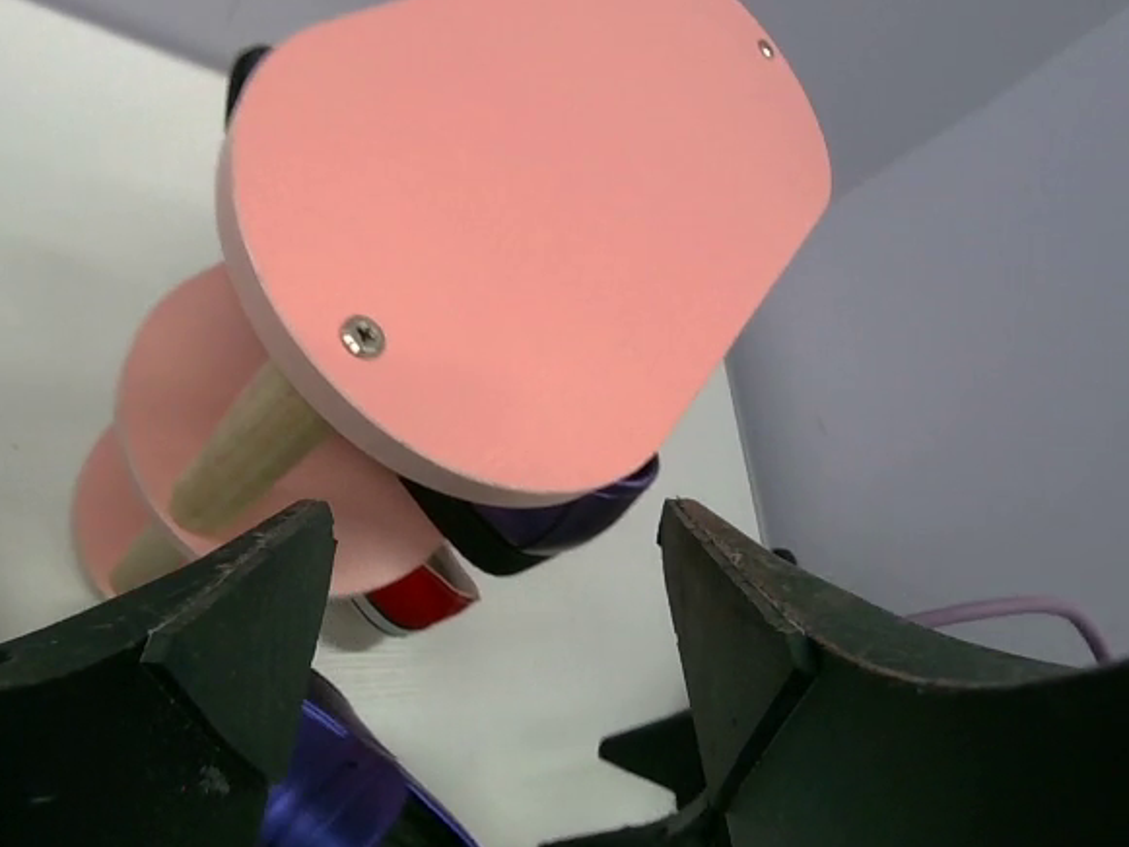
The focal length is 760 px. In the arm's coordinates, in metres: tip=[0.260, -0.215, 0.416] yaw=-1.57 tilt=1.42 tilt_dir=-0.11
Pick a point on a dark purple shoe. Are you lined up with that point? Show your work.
Dark purple shoe: at (350, 818)
Where the gripper would land if it went straight down: (378, 577)
Error right in the picture ≈ 0.118 m (as if seen from straight overhead; perspective puts the point's pixel left of the landing spot)
Error up in the picture ≈ -0.049 m
Picture right, in the arm's axes = (cos(yaw), sin(yaw)) = (cos(-1.57), sin(-1.57)) = (0.001, -1.000)
Picture up, in the arm's axes = (-sin(yaw), cos(yaw)) = (1.000, 0.001)
Move = error right × picture right + error up × picture up = 0.118 × (0.001, -1.000) + (-0.049) × (1.000, 0.001) = (-0.049, -0.118) m
New position = tip + move = (0.260, -0.215) + (-0.049, -0.118) = (0.211, -0.333) m
Distance to move = √((-0.049)² + (-0.118)²) = 0.128 m
Lined up (within 0.02 m)? 0.128 ≥ 0.02, so no
